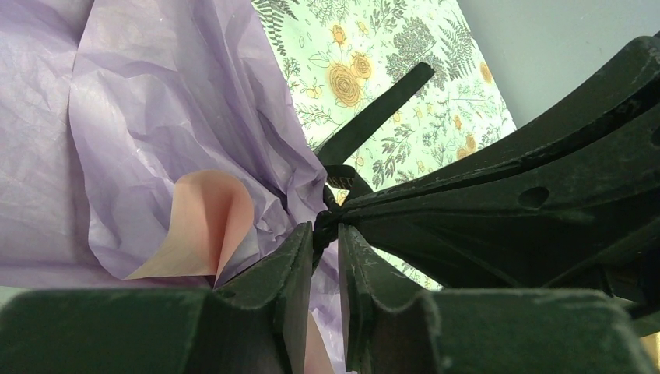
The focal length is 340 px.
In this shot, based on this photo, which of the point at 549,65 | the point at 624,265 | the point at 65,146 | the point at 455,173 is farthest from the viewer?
the point at 549,65

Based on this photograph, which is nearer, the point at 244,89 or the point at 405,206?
the point at 405,206

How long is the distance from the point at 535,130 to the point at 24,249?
21.1 centimetres

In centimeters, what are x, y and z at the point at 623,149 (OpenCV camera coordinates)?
(7.7, -1.1, 8.7)

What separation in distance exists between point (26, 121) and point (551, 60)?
2.199 ft

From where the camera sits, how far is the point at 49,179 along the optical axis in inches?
5.75

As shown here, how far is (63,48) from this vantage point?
0.146 meters

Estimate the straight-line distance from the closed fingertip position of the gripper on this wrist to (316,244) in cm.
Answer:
1.3

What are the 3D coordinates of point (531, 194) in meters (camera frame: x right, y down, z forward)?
(0.062, 0.001, 0.103)

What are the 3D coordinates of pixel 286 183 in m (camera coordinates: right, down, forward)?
(-0.026, -0.004, 0.191)

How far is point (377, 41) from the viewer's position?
37.9cm

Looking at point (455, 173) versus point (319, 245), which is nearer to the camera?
point (455, 173)

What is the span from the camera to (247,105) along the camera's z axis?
0.183m

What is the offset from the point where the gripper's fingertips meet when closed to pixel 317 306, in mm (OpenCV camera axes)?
(-6, 54, 61)

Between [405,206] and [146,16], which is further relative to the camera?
[146,16]

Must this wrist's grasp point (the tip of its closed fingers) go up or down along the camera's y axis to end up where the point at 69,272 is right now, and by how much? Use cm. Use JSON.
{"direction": "down", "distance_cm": 2.1}

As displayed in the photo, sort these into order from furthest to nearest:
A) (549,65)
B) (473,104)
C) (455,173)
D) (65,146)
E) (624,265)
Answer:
(549,65)
(473,104)
(65,146)
(455,173)
(624,265)

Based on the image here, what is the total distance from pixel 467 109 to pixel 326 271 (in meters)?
0.390

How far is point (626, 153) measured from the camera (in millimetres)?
86

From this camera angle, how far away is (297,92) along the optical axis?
28.5 centimetres

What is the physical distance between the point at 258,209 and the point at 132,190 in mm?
62

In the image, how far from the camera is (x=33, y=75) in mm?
138

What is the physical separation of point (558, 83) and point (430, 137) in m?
0.328

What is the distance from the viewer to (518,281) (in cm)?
12.5

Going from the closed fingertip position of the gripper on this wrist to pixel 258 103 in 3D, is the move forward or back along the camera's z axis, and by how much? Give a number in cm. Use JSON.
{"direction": "forward", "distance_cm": 3.9}

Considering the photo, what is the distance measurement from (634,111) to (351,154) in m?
0.229

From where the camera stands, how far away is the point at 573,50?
52.8 centimetres
